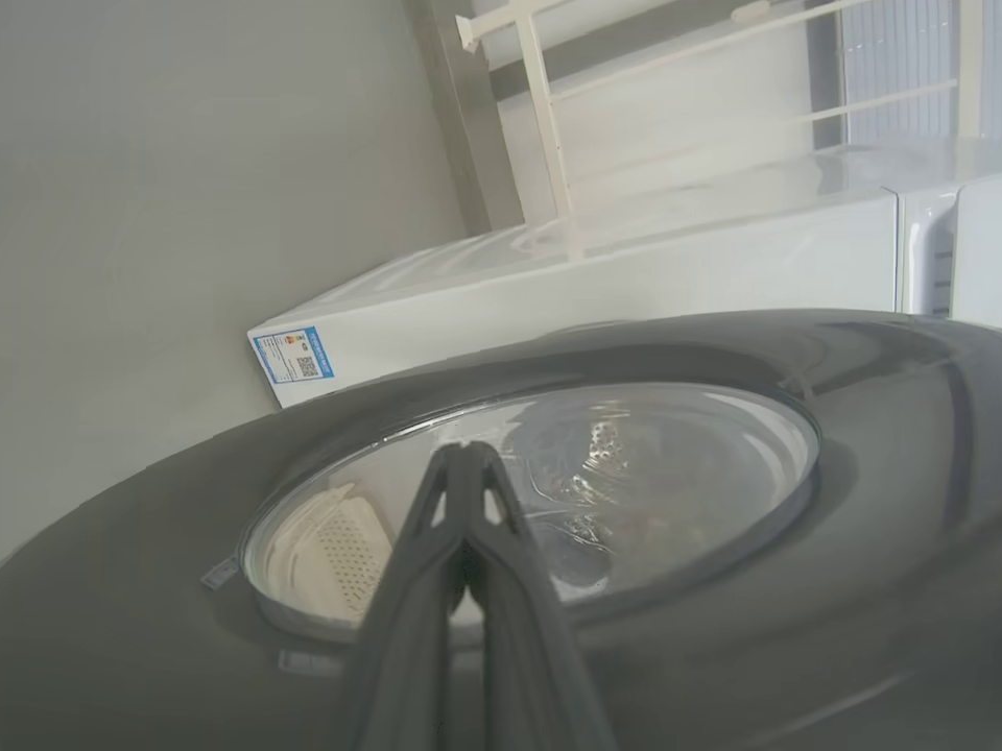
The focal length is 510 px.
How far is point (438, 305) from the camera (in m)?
0.53
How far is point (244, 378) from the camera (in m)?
0.67
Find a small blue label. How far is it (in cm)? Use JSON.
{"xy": [292, 353], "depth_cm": 63.2}
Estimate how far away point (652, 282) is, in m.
0.45
